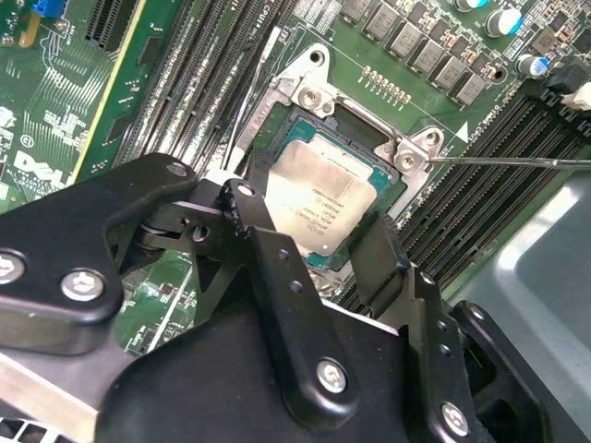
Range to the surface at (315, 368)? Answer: Estimated at 63 mm.
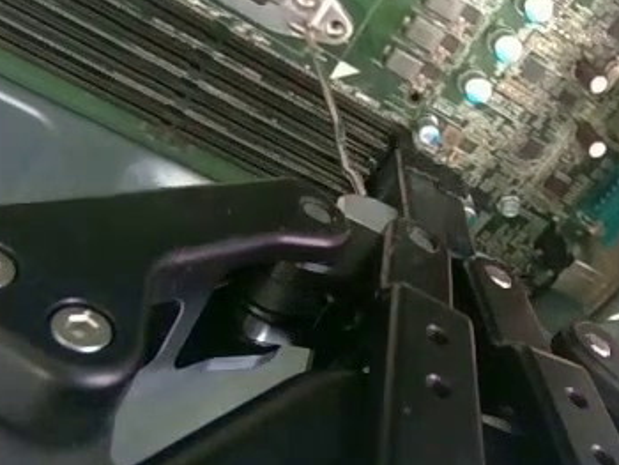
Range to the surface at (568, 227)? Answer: Estimated at 240 mm.
